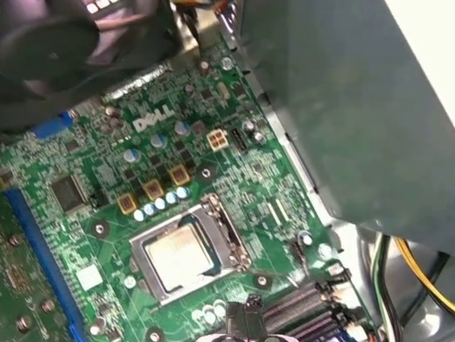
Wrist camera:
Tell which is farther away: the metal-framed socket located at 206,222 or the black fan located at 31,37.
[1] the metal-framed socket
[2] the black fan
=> 1
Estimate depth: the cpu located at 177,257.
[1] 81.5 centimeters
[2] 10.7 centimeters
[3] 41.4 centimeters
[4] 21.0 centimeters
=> 4
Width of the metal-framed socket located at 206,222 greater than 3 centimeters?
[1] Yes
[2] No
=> 1
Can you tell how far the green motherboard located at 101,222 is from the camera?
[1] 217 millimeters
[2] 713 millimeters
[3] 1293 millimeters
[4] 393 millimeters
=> 1
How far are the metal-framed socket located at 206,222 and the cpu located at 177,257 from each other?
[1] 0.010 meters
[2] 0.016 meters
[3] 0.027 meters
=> 3
